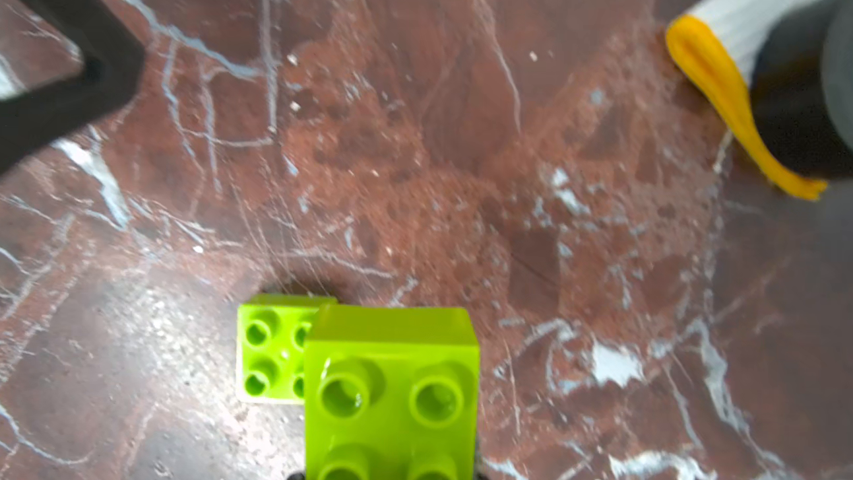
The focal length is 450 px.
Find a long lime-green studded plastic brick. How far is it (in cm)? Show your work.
Position in the image: (392, 363)
Edge pixels: (307, 468), (472, 468)
Size in pixels = 472 - 307 = 165 px
Physical size ≈ 3.0 cm
Depth = focal length × physical size / size in pixels = 450 × 3.0 / 165 = 8.2 cm
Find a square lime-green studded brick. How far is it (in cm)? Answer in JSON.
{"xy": [277, 319], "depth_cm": 15.1}
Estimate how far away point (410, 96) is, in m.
0.164
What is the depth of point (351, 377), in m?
0.076
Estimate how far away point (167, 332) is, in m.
0.171
